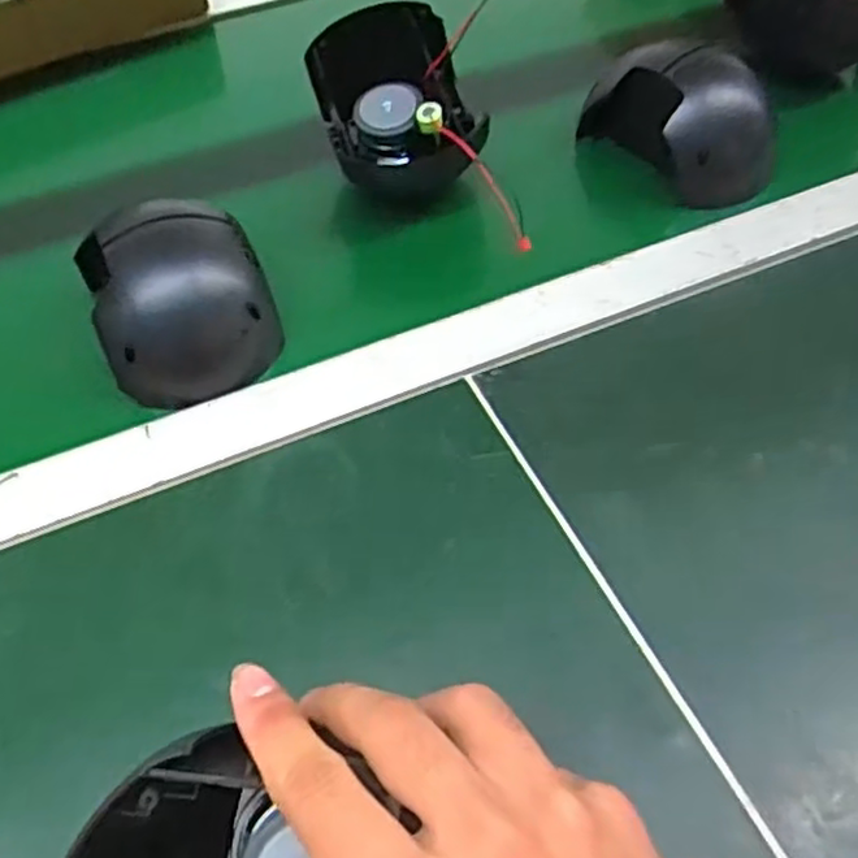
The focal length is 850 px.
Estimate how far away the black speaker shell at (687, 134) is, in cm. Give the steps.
Edge pixels: (578, 123), (774, 123)
Physical span ~ 12.4 cm
Apparent span = 774 - 578 = 196 px
Depth = focal length * physical span / apparent span = 850 * 12.4 / 196 = 53.8 cm
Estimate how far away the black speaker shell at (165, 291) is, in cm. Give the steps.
Edge pixels: (143, 202), (214, 398)
Physical span ~ 10.9 cm
Apparent span = sqrt((214 - 143)**2 + (398 - 202)**2) = 208 px
Depth = focal length * physical span / apparent span = 850 * 10.9 / 208 = 44.5 cm
